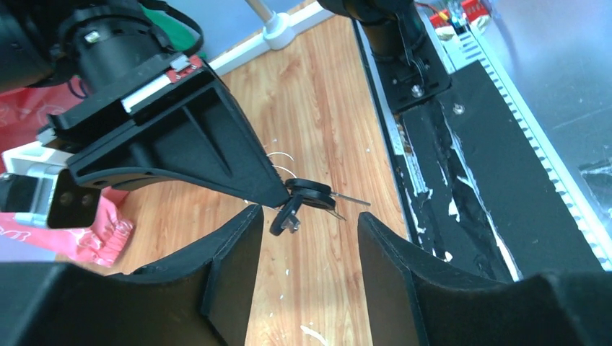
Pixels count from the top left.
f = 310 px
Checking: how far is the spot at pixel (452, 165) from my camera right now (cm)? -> From where the picture was taken, the spot at pixel (452, 165) is about 30.2 cm away.
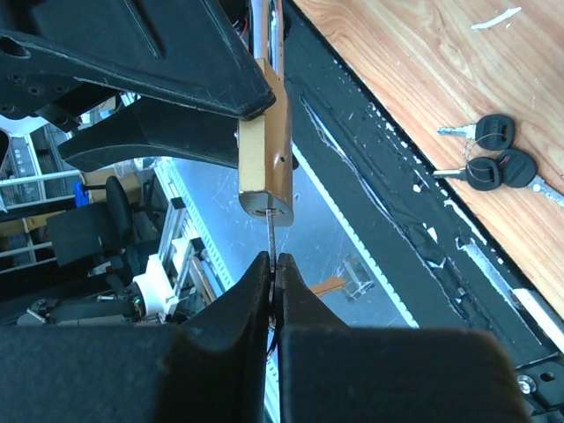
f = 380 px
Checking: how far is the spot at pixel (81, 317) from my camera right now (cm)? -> From where the picture was taken, the spot at pixel (81, 317) is about 86.2 cm away.
